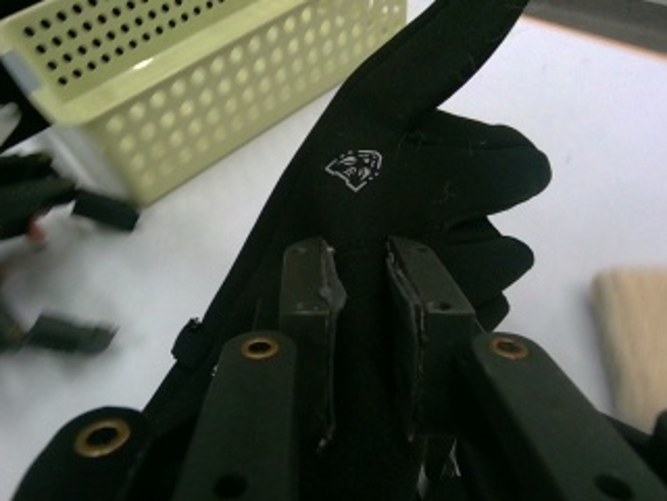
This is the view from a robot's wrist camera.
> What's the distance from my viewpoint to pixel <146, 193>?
311 mm
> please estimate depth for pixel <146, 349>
253 mm
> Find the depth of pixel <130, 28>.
416 mm
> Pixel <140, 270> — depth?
286 mm
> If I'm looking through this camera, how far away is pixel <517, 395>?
62 mm
